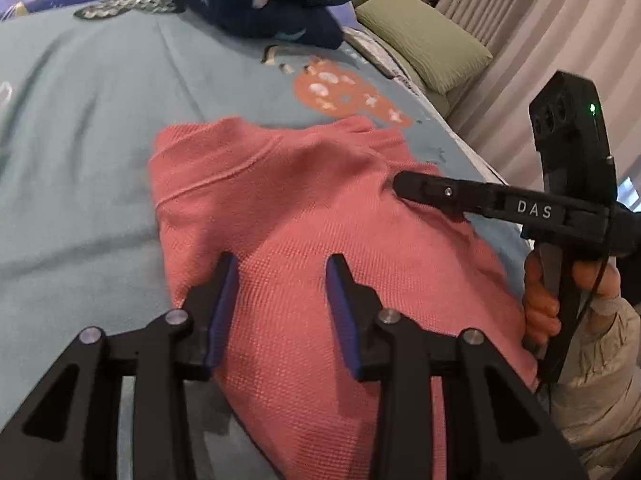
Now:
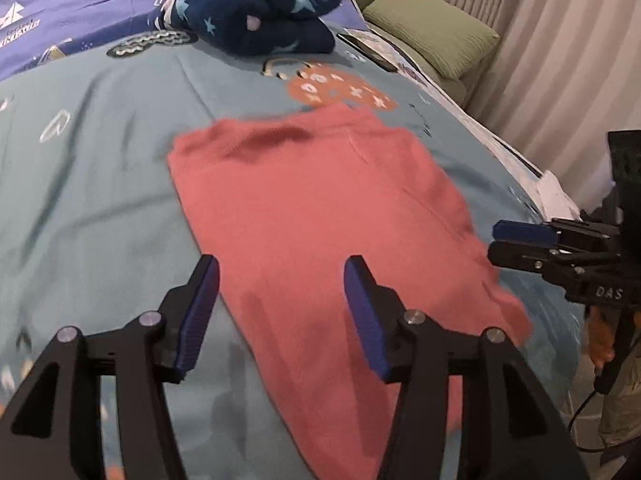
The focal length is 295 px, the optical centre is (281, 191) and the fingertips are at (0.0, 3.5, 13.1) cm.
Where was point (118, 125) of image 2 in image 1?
[73, 110]
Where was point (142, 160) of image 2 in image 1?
[99, 164]
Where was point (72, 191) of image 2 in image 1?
[2, 210]
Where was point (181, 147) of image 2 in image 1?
[157, 150]
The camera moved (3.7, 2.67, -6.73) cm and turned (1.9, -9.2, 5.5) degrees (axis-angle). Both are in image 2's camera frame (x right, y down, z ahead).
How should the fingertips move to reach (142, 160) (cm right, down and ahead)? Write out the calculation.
In image 1: (99, 164)
Lens distortion: too large to triangulate
Depth by eye ~ 22.1 cm
Right of the camera ~ -11.4 cm
Down from the camera ~ -2.6 cm
Offset = (right, down, depth) - fingertips = (-11.4, -2.6, 22.1) - (0.0, 3.5, 13.1) = (-11.4, -6.1, 9.0) cm
Between the fingers? no
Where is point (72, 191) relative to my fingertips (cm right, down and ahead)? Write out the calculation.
In image 1: (2, 210)
Lens distortion: too large to triangulate
Depth by eye ~ 19.2 cm
Right of the camera ~ -16.7 cm
Down from the camera ~ 0.0 cm
Offset = (right, down, depth) - fingertips = (-16.7, 0.0, 19.2) - (0.0, 3.5, 13.1) = (-16.7, -3.5, 6.1) cm
Between the fingers? no
